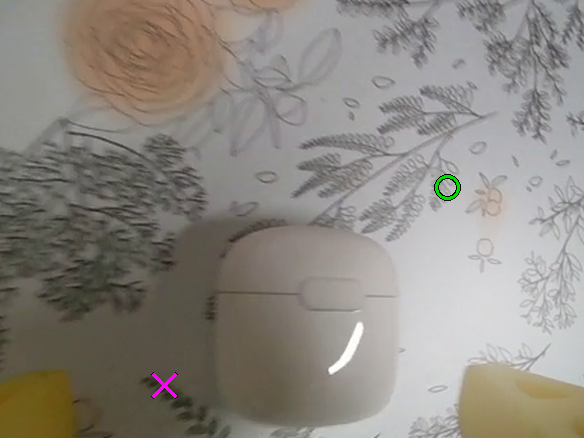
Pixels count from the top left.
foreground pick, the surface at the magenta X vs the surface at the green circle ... The surface at the magenta X.
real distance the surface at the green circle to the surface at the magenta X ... 0.10 m.
